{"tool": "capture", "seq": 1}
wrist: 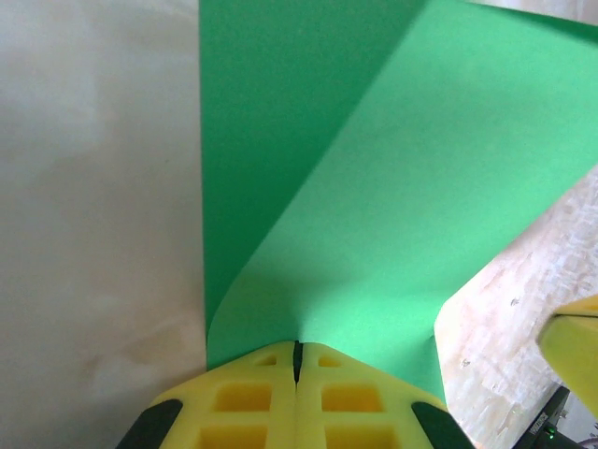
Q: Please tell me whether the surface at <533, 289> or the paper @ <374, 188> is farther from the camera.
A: surface at <533, 289>
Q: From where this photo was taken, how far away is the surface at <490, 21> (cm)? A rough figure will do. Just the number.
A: 9
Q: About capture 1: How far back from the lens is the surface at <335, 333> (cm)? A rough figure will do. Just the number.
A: 10
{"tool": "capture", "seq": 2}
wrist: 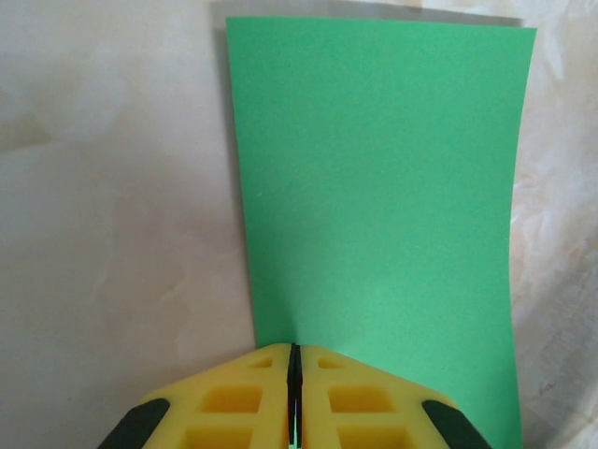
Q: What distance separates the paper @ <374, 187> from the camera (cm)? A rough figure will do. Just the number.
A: 10
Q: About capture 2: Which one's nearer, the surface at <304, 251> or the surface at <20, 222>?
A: surface at <20, 222>
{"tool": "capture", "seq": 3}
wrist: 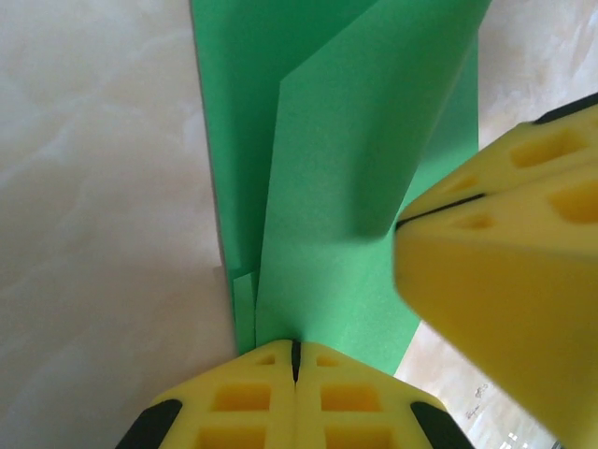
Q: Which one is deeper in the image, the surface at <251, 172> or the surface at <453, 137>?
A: surface at <453, 137>
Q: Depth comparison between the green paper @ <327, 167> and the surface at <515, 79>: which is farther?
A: surface at <515, 79>
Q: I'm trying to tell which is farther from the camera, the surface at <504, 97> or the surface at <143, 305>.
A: surface at <504, 97>
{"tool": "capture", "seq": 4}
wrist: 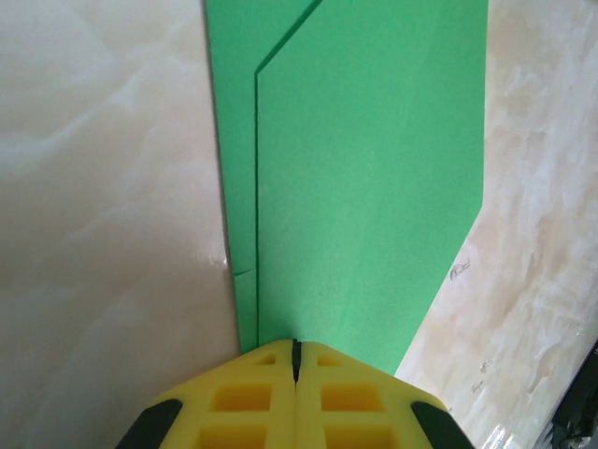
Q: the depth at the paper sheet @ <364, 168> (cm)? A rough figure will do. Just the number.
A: 10
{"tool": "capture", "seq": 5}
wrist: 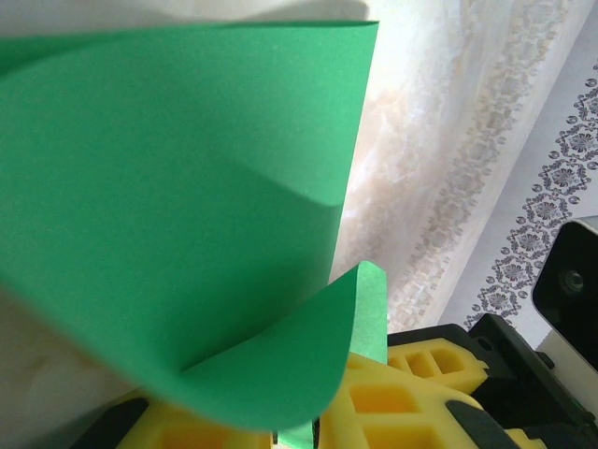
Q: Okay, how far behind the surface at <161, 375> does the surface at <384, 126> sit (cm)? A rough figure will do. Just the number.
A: 4
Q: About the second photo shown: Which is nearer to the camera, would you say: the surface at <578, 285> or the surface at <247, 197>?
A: surface at <247, 197>
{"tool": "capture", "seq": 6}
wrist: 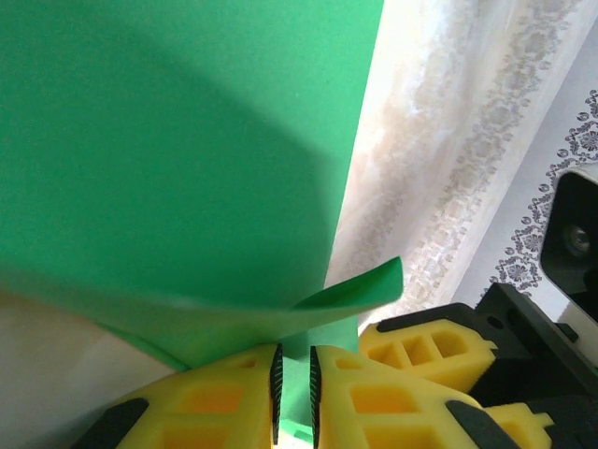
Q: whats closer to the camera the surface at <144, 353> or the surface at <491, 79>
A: surface at <144, 353>
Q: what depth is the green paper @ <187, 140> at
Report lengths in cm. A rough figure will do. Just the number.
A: 5
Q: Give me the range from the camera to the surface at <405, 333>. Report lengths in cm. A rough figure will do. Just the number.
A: 13
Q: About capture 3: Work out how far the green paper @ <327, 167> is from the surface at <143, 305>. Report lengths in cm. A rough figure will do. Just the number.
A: 5
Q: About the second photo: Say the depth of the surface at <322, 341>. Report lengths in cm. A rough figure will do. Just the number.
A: 10
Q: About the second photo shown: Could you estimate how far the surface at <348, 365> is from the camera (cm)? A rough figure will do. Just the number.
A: 8
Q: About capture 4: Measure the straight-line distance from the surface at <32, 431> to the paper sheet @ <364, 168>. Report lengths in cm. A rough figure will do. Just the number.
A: 9
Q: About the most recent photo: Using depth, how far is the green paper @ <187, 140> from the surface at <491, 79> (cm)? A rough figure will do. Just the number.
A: 18
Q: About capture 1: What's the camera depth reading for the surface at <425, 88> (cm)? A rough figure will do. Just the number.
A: 9
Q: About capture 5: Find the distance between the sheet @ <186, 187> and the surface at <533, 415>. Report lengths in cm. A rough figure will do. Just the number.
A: 15
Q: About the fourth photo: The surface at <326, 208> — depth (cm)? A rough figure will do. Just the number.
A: 9
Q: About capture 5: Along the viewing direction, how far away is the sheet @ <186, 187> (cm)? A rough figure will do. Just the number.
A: 5
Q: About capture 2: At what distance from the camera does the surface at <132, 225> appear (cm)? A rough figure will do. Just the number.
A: 7
